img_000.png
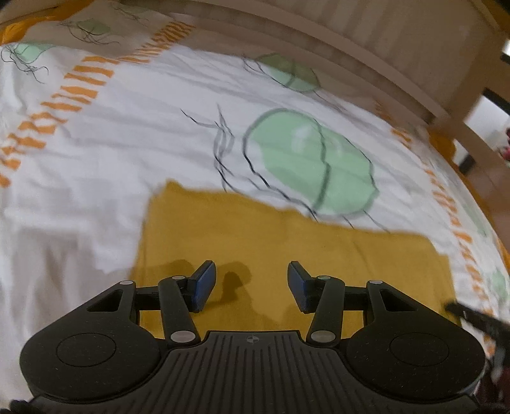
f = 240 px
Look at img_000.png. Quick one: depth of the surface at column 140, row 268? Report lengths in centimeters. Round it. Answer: 16
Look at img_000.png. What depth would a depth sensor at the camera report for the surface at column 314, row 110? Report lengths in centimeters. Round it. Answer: 49
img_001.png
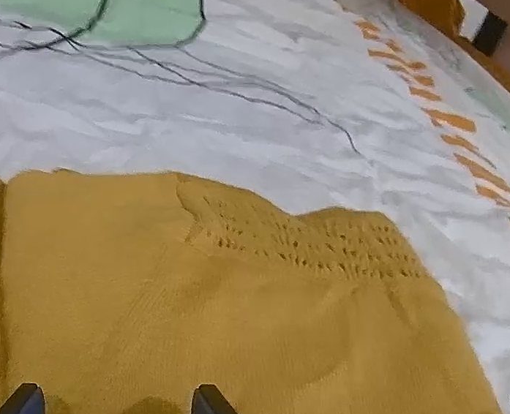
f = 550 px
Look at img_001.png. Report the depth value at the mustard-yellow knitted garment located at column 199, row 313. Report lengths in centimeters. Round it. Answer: 18
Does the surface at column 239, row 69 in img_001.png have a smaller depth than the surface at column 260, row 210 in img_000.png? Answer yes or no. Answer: No
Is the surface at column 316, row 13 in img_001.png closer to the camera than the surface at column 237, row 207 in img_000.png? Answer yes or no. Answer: No
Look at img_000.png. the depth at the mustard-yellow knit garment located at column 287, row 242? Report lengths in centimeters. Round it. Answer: 23
